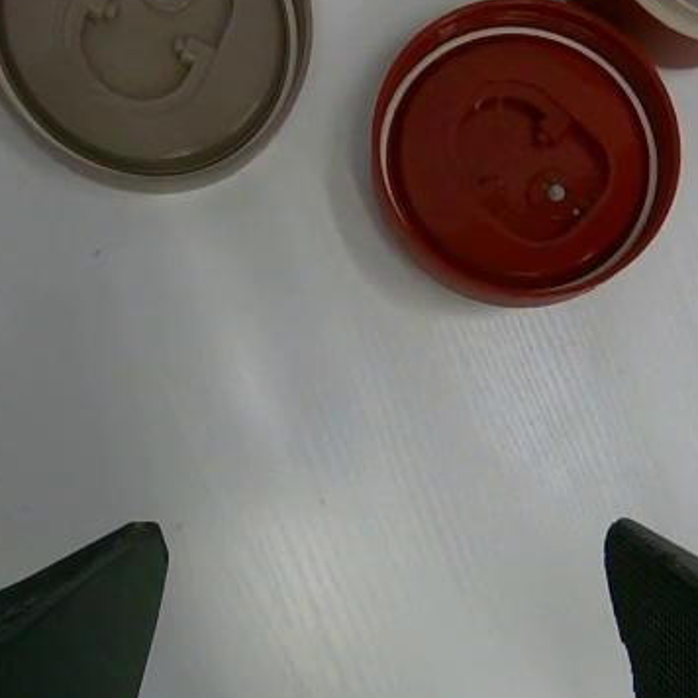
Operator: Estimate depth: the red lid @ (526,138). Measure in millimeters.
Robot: 298 millimeters
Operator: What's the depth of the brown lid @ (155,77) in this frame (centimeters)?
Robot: 27.3 centimeters
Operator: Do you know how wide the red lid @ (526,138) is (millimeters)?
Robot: 117 millimeters
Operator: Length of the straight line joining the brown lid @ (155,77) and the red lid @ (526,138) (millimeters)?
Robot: 141 millimeters
